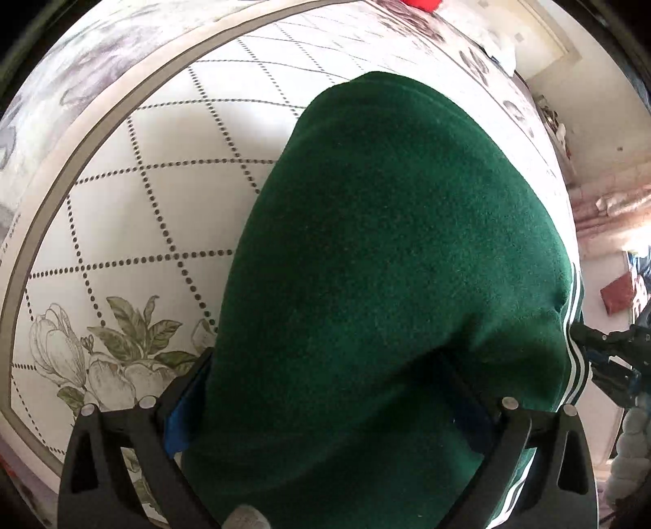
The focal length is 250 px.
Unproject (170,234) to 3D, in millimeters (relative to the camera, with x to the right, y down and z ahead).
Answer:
(-77, -20, 102)

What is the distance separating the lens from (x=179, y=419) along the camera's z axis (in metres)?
0.060

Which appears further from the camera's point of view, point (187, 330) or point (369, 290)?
point (187, 330)

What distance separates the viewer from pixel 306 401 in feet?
0.231

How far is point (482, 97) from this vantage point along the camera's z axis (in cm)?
34.3

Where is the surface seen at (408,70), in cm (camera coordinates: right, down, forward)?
(10.4, -26.7, 23.0)

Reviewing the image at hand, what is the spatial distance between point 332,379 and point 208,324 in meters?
0.065

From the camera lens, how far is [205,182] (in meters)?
0.113

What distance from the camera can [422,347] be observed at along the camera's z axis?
0.083 m

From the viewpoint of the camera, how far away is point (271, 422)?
0.227ft

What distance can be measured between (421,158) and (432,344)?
6.6 centimetres

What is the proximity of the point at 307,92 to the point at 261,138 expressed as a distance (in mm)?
67

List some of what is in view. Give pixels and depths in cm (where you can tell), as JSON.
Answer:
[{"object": "dark green garment", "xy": [387, 265], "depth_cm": 7.3}, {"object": "white quilted cover", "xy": [134, 203], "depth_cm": 9.6}, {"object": "printed magnolia", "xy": [81, 357]}]

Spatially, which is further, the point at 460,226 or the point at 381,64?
the point at 381,64

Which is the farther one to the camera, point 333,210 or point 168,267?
point 168,267

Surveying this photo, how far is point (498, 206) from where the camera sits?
0.273 feet

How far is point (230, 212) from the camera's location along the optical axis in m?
0.117

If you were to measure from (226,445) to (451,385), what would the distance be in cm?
8.4
